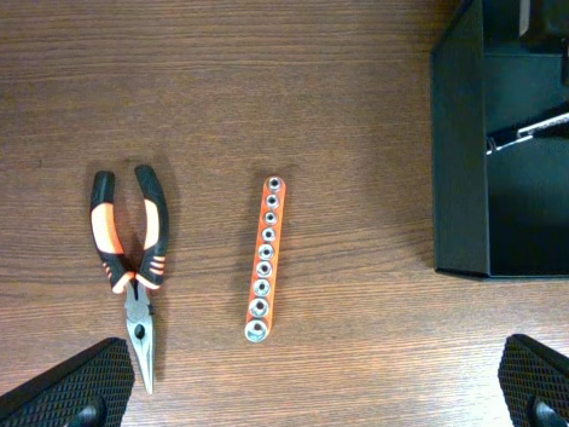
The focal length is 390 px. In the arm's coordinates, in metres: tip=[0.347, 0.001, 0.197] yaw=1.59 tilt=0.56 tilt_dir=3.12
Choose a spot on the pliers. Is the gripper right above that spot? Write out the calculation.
Pliers: pixel (131, 282)
Going straight down, the gripper lands at: (310, 290)
Offset right in the picture ≈ -0.129 m
Offset up in the picture ≈ 0.004 m
Picture right, in the arm's axes = (cos(yaw), sin(yaw)) = (cos(1.59), sin(1.59)) = (-0.019, 1.000)
Picture up, in the arm's axes = (-sin(yaw), cos(yaw)) = (-1.000, -0.019)
Move = offset right × picture right + offset up × picture up = -0.129 × (-0.019, 1.000) + 0.004 × (-1.000, -0.019) = (-0.002, -0.129) m
New position = tip + move = (0.347, 0.001) + (-0.002, -0.129) = (0.345, -0.128) m
Length of the move = √((-0.002)² + (-0.129)²) = 0.129 m
Lined up (within 0.02 m)? 0.129 ≥ 0.02, so no
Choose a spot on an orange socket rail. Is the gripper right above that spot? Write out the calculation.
Orange socket rail: pixel (273, 197)
Going straight down, the gripper lands at: (310, 290)
Offset right in the picture ≈ -0.028 m
Offset up in the picture ≈ 0.069 m
Picture right, in the arm's axes = (cos(yaw), sin(yaw)) = (cos(1.59), sin(1.59)) = (-0.019, 1.000)
Picture up, in the arm's axes = (-sin(yaw), cos(yaw)) = (-1.000, -0.019)
Move = offset right × picture right + offset up × picture up = -0.028 × (-0.019, 1.000) + 0.069 × (-1.000, -0.019) = (-0.068, -0.029) m
New position = tip + move = (0.347, 0.001) + (-0.068, -0.029) = (0.279, -0.028) m
Length of the move = √((-0.068)² + (-0.029)²) = 0.074 m
Lined up (within 0.02 m)? 0.074 ≥ 0.02, so no
